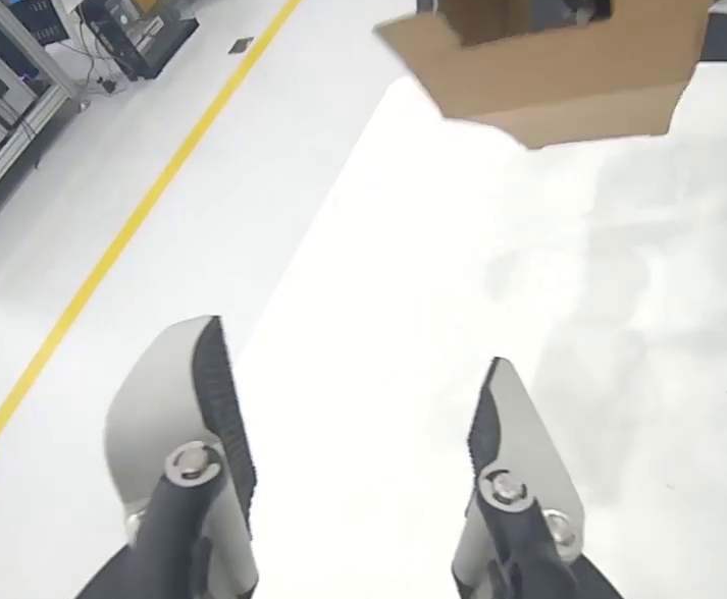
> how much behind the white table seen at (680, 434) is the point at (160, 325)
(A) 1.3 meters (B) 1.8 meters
(A)
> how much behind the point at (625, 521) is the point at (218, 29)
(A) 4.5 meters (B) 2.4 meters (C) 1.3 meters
(B)
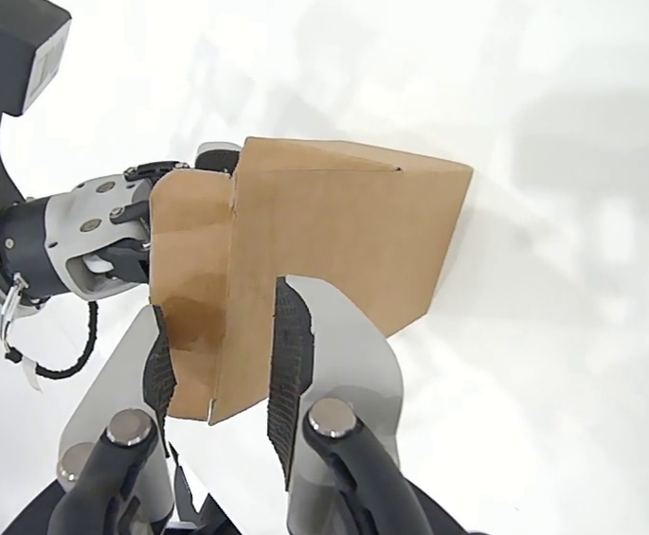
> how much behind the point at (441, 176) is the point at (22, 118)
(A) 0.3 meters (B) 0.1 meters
(A)
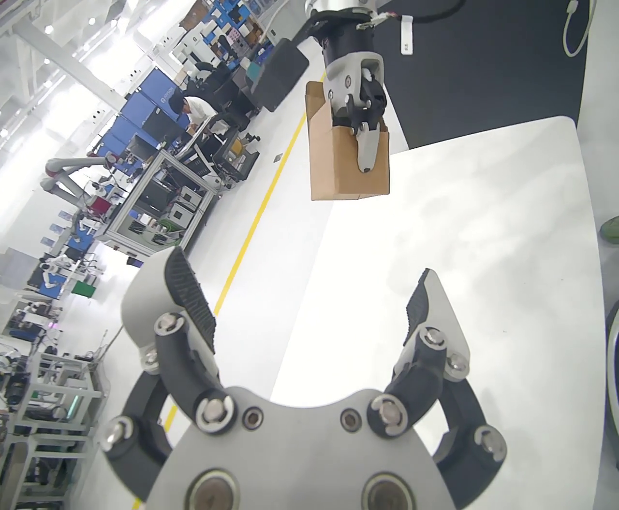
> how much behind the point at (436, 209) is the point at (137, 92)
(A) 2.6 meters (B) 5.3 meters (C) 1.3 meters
(B)
